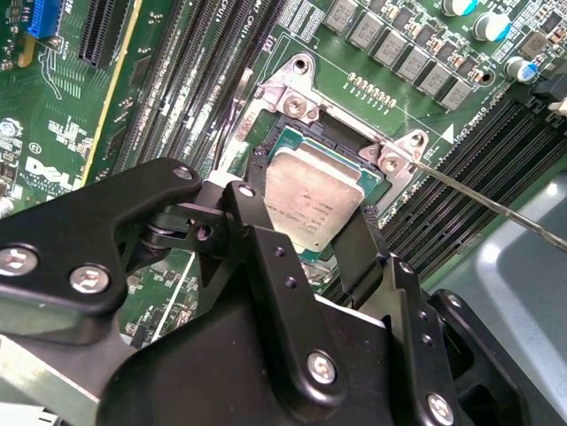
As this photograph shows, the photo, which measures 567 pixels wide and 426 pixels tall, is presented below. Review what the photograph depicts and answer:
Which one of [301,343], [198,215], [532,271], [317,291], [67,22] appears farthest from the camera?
[317,291]

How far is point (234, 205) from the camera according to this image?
105 millimetres

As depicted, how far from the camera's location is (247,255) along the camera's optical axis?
8.8cm

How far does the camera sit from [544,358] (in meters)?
0.127

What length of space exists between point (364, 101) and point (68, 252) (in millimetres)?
113

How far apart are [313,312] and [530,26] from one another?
12.6cm

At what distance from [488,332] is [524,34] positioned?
103mm

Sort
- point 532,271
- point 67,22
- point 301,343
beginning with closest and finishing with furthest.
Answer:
point 301,343, point 67,22, point 532,271

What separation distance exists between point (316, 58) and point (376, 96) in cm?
2.7

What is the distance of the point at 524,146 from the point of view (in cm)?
14.2

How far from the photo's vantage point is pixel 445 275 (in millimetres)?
180

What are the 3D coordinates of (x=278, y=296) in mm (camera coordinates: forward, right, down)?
(73, -1, 18)

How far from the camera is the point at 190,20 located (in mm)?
122

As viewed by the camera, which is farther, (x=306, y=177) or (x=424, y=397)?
(x=306, y=177)

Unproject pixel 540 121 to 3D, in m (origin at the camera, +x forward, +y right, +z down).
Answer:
(0.134, 0.100, -0.034)

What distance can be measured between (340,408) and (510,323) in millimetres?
115

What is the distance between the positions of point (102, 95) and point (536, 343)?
194mm

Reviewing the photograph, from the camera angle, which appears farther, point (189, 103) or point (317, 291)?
point (317, 291)

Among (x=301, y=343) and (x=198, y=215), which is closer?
(x=301, y=343)

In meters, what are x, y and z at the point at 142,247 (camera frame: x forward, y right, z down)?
(0.100, -0.040, 0.011)

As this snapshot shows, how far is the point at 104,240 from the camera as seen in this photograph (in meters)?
0.071

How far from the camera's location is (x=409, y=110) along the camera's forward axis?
0.137 meters

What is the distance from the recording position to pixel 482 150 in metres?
0.144
